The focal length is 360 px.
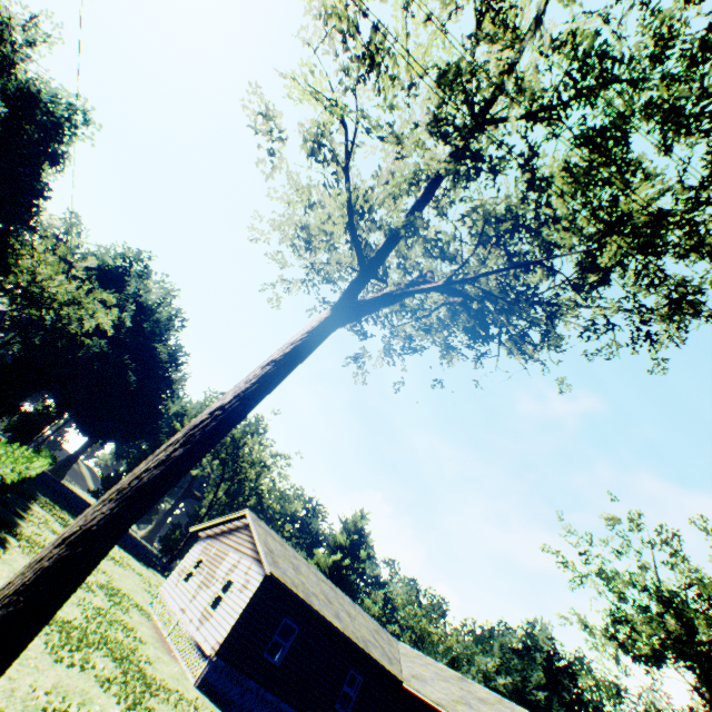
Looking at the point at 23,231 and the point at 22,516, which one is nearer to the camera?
the point at 22,516

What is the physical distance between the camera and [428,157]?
7504mm

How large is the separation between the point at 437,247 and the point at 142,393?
57750 mm

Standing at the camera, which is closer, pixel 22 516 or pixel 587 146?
pixel 587 146

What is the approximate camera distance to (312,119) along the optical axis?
23.8 ft

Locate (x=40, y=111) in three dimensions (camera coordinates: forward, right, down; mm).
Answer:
(45500, -40310, -31210)

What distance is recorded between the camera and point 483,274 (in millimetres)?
9438

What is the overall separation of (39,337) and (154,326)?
17158mm

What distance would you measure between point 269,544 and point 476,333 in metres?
15.0

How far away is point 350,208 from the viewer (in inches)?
341

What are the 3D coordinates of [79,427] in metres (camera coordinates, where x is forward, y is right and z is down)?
(60.25, -46.79, 12.14)

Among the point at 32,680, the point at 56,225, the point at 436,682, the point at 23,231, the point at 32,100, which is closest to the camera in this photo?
the point at 32,680

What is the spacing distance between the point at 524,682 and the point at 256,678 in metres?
56.6

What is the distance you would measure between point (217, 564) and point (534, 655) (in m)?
61.0

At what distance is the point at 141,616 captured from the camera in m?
18.0

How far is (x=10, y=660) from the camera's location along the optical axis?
4.04 m

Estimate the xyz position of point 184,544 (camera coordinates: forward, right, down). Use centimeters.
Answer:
(4972, -2400, 2634)

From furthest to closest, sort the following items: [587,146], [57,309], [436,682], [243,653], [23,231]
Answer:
1. [23,231]
2. [57,309]
3. [436,682]
4. [243,653]
5. [587,146]

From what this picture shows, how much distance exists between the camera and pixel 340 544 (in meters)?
60.6

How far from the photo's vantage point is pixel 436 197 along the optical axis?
11180mm

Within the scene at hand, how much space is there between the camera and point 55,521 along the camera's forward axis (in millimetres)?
25016

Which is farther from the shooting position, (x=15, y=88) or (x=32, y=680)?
(x=15, y=88)

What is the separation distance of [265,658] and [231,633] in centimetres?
208
